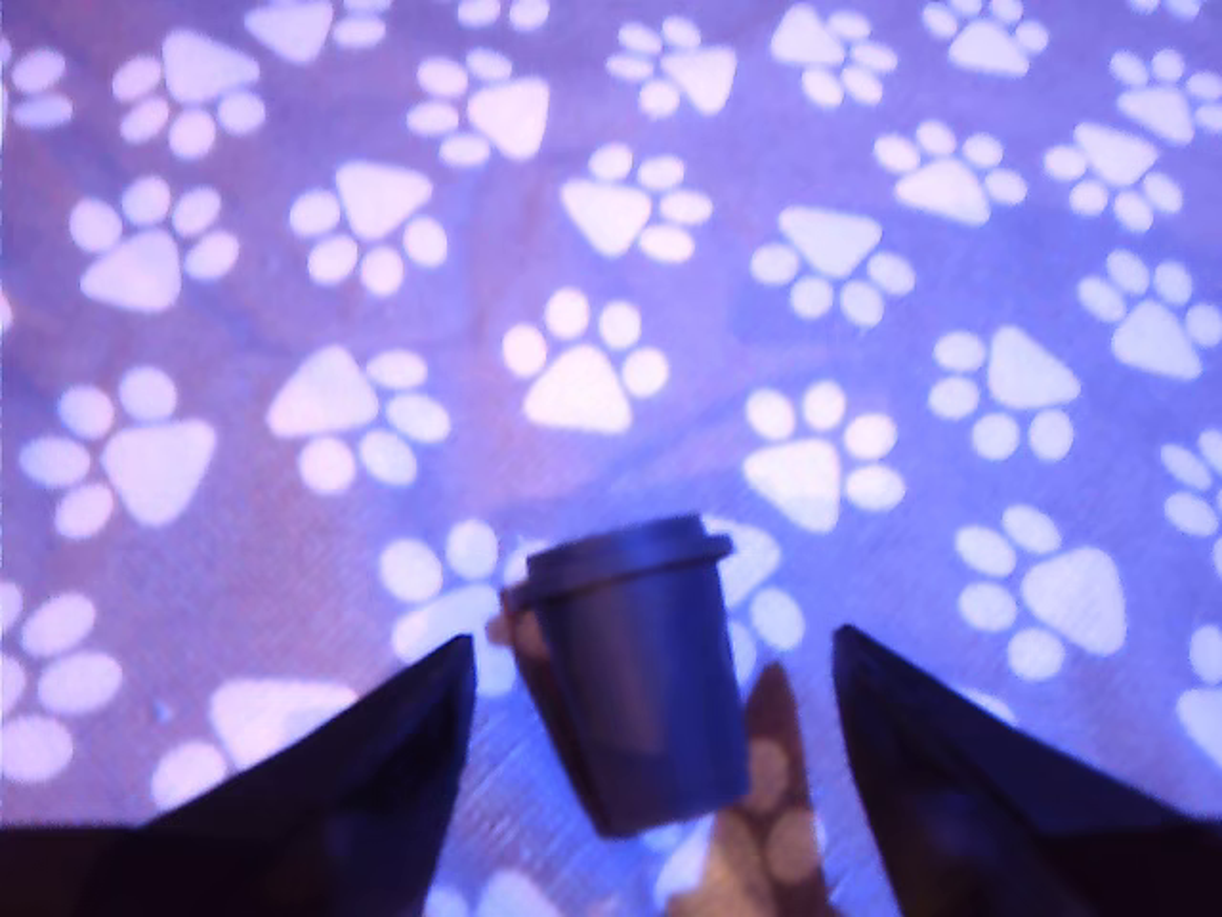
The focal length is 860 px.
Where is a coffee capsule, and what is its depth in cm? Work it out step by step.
Location: (642, 671)
Endpoints: (608, 533), (688, 818)
Size in pixels = sqrt((688 - 608)**2 + (818 - 533)**2) = 296 px
Real size ~ 4.1 cm
Distance = focal length * real size / size in pixels = 860 * 4.1 / 296 = 11.9 cm
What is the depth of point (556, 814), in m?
0.136
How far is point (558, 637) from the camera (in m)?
0.127
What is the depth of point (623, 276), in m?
0.179
